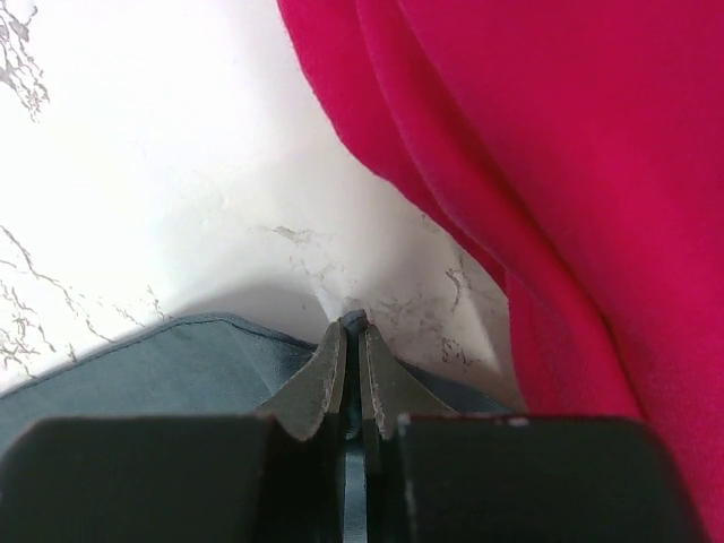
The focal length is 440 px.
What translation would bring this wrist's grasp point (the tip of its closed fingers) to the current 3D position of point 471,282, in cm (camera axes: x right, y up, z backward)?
(3.8, 1.8, 0.4)

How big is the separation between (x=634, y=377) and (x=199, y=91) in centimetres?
15.0

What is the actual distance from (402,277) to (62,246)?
0.132 m

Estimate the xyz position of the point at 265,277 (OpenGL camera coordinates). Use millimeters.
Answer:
(-34, -2, -157)

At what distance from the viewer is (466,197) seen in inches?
3.02

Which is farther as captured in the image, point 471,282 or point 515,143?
point 471,282

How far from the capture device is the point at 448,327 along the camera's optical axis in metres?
0.148

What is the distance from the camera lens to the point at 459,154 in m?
0.076

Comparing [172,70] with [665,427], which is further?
[172,70]

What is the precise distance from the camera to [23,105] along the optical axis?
0.537 feet

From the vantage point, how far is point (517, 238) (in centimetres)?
7.5

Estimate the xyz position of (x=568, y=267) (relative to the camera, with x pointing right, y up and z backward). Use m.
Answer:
(0.034, 0.001, -0.072)

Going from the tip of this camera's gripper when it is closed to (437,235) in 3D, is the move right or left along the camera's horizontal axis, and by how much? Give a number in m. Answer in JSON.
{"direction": "right", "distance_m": 0.027}

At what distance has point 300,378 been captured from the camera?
9.8 centimetres

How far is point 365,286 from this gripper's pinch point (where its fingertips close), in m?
0.017

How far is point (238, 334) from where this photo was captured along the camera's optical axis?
160 mm

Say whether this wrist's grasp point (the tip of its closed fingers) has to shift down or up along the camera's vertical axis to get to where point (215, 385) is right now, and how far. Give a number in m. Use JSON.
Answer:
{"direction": "down", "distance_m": 0.021}

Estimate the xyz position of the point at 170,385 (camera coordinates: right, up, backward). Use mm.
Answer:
(-73, -43, -168)

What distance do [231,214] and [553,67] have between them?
0.118 m

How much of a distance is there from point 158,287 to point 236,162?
0.185ft

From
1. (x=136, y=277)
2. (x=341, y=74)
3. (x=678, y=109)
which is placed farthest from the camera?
(x=136, y=277)

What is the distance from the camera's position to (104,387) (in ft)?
0.572

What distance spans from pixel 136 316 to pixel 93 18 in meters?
0.107

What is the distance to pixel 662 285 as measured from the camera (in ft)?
0.215

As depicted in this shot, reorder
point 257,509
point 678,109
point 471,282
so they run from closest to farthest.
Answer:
1. point 257,509
2. point 678,109
3. point 471,282

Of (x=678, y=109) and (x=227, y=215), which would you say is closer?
(x=678, y=109)

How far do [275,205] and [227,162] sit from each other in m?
0.022
